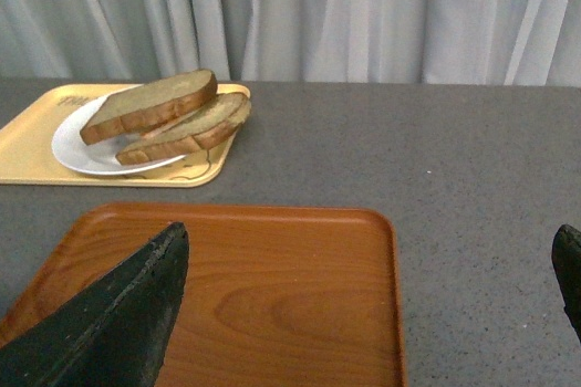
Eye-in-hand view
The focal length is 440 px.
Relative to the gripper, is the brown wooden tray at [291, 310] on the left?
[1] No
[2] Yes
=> [2] Yes
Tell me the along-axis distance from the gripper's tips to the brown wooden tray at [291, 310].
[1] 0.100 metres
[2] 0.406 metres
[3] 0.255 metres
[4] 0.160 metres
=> [4] 0.160 metres
